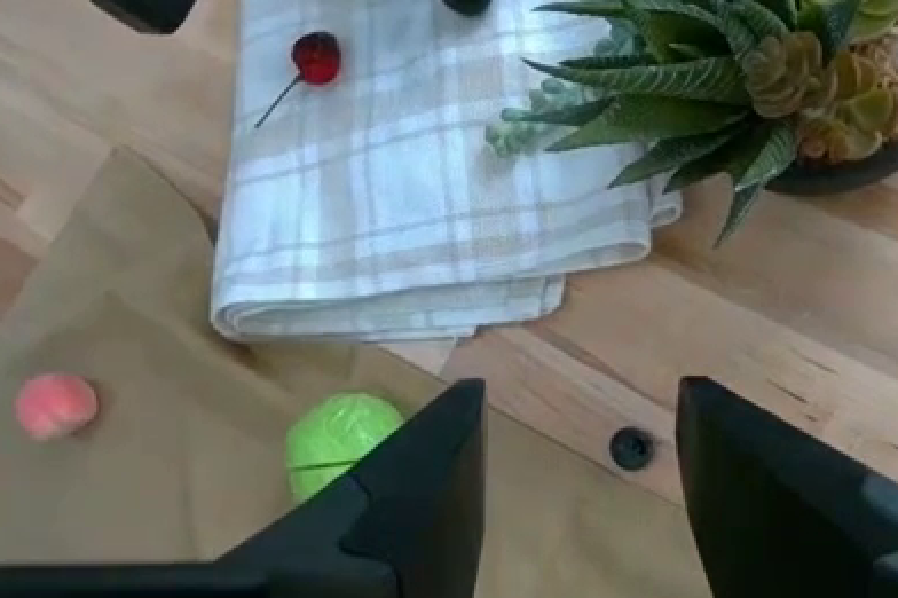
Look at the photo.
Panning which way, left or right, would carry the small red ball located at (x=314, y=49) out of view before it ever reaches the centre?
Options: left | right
right
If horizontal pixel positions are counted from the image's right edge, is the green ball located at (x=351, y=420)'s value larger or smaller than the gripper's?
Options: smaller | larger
larger
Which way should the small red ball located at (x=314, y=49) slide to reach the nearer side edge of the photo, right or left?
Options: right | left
left
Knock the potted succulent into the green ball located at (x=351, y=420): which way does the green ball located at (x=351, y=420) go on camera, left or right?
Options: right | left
left
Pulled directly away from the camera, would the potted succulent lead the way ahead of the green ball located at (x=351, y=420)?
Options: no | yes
no
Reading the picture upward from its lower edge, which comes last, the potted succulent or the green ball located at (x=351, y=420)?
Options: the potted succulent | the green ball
the potted succulent
